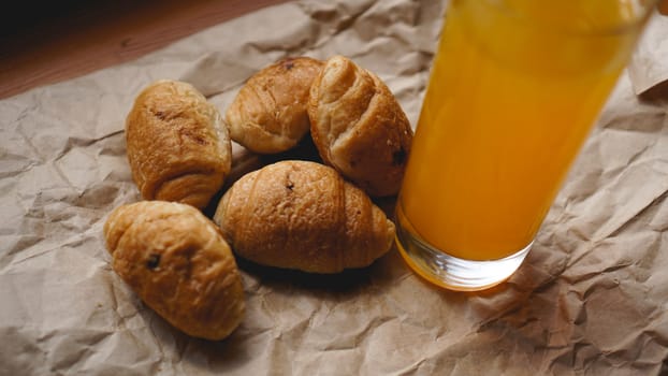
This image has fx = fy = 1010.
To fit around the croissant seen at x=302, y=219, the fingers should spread 41 mm.
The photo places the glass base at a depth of 406 mm.
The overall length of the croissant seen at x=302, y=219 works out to 69 mm.
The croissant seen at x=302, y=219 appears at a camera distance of 392 mm.
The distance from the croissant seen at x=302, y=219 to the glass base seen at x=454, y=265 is 66 mm.
